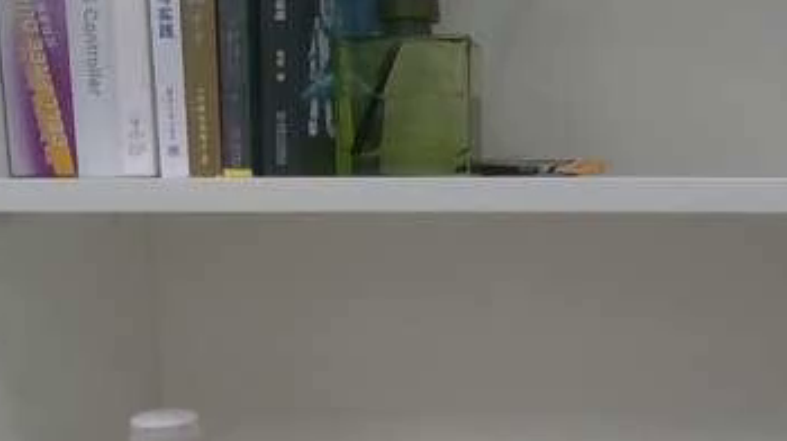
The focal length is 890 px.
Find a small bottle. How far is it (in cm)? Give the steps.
Position in the image: (408, 84)
Edge pixels: (336, 83), (477, 83)
Apparent span = 477 - 336 = 141 px
Physical span ~ 9.2 cm
Depth = focal length * physical span / apparent span = 890 * 9.2 / 141 = 58.1 cm
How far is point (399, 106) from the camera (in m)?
0.576
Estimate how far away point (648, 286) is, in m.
0.712
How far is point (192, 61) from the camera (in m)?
0.515
